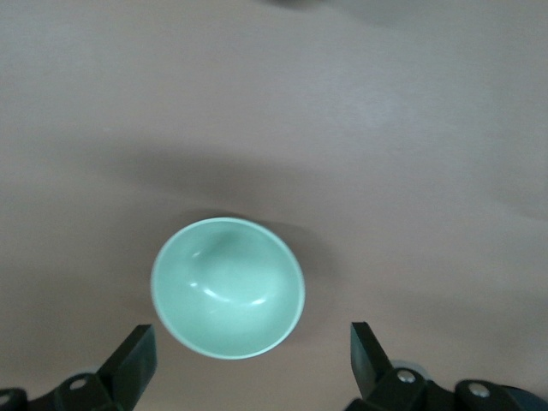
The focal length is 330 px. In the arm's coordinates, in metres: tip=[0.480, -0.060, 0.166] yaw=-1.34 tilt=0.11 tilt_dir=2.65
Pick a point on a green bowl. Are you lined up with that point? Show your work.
Green bowl: pixel (227, 284)
Where the gripper would land: (274, 239)
Error right in the image ≈ -0.051 m
Error up in the image ≈ -0.055 m
Image right, in the arm's axes = (cos(yaw), sin(yaw)) = (cos(-1.34), sin(-1.34)) = (0.229, -0.973)
Image up, in the arm's axes = (-sin(yaw), cos(yaw)) = (0.973, 0.229)
Move = error right × image right + error up × image up = -0.051 × (0.229, -0.973) + (-0.055) × (0.973, 0.229) = (-0.065, 0.037) m
Goal = tip + move = (0.480, -0.060) + (-0.065, 0.037) = (0.415, -0.023) m
Length of the move = √((-0.065)² + 0.037²) = 0.075 m
Lined up (within 0.02 m)? 0.075 ≥ 0.02, so no
